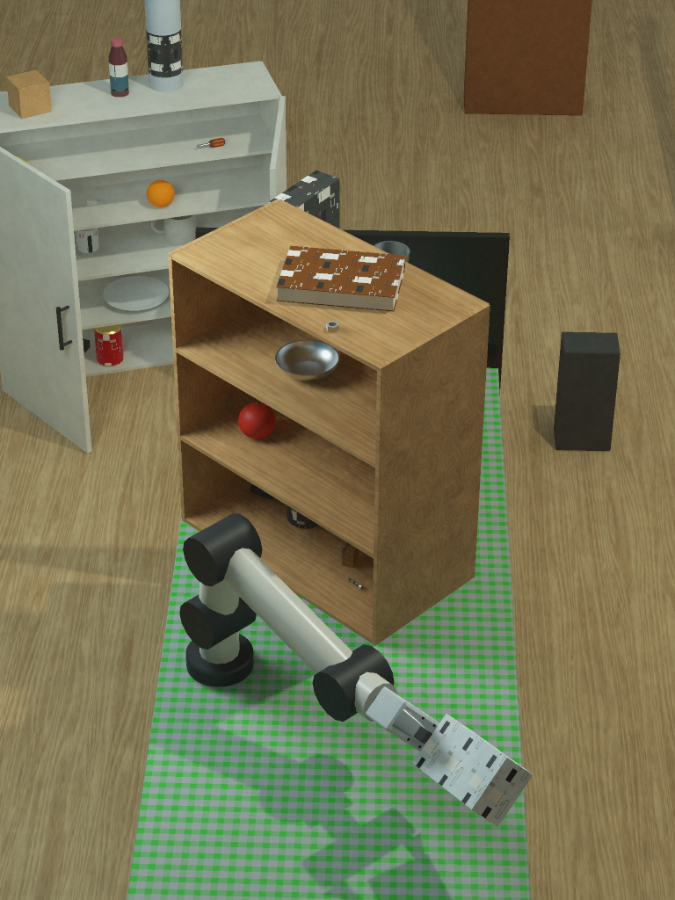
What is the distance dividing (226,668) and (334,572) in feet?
1.14

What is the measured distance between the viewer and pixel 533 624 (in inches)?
187.08

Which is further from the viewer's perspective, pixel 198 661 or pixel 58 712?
pixel 58 712

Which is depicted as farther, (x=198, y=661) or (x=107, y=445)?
(x=107, y=445)

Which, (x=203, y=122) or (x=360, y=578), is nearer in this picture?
(x=360, y=578)

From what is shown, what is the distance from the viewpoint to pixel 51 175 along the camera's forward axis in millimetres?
5193

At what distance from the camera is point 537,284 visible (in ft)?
19.49

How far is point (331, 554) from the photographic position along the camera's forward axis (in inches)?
152.59

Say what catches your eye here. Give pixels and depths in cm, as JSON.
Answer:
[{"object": "block", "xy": [350, 555], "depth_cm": 382.7}, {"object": "book", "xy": [341, 278], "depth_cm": 349.8}]

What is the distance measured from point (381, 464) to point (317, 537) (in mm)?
501

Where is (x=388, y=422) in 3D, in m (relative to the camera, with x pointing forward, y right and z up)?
(3.409, 0.083, 0.046)

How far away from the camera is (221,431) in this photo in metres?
3.85

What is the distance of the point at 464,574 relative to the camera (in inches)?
149.81

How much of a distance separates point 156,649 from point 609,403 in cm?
134.0

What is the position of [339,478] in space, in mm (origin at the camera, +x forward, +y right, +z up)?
(3741, 4, -52)

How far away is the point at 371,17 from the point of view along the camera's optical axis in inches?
290.95

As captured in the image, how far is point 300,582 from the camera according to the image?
149.98 inches

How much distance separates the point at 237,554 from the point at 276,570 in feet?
1.37
